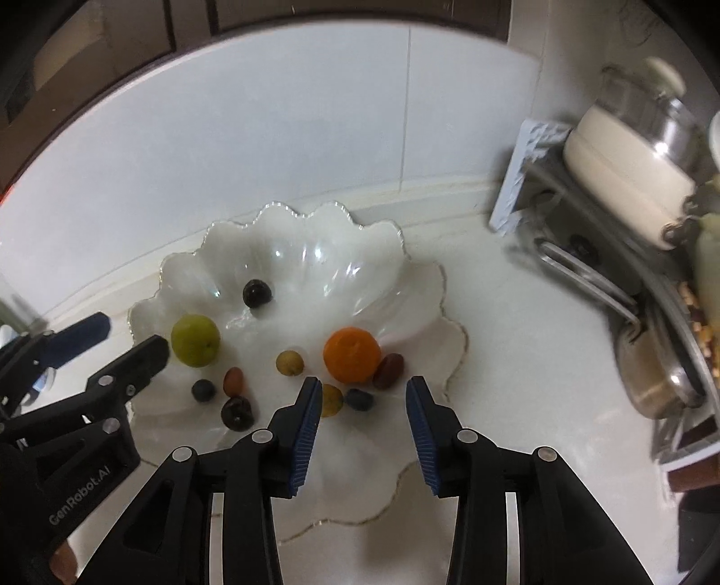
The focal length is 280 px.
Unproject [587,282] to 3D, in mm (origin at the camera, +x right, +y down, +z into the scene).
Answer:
(230, -27, 217)

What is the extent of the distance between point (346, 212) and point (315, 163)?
0.06 m

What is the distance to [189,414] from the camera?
7.72 inches

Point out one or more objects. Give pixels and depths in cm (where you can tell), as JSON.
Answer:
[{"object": "white scalloped bowl", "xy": [314, 234], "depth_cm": 26.5}, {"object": "cream lidded pot", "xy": [630, 158]}]

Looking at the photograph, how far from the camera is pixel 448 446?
2.88 inches

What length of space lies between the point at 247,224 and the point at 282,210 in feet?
0.13

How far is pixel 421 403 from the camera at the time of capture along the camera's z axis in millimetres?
95

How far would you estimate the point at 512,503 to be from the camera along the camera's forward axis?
16.6cm

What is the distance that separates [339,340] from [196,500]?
0.16 meters

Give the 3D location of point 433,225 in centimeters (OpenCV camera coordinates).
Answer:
(9.1, -11.0, 34.7)

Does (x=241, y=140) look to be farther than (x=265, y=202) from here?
No

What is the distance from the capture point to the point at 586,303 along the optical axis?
0.28m

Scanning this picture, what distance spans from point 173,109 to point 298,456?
26.6cm

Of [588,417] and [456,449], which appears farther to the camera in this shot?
[588,417]

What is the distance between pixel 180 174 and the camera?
199mm

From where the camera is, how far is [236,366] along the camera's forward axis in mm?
234

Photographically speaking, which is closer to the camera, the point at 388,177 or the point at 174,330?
the point at 174,330

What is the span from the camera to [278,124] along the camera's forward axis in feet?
0.67
